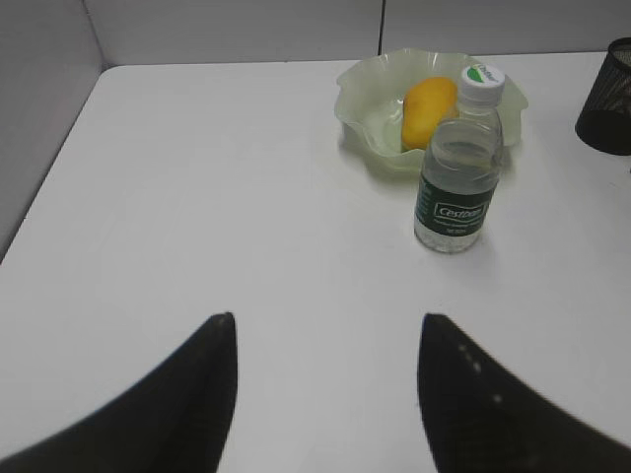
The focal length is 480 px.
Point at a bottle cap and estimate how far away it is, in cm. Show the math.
Position in the image: (480, 88)
Edge pixels: (459, 80), (502, 90)
Size in pixels = √((502 - 459)² + (90 - 80)²) = 44 px
Real size ≈ 3.0 cm
Depth = focal length × real size / size in pixels = 480 × 3.0 / 44 = 32.7 cm
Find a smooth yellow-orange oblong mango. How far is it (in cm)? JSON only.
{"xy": [430, 99], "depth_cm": 53.6}
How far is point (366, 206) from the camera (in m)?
0.500
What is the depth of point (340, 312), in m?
0.412
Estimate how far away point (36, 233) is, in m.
0.481
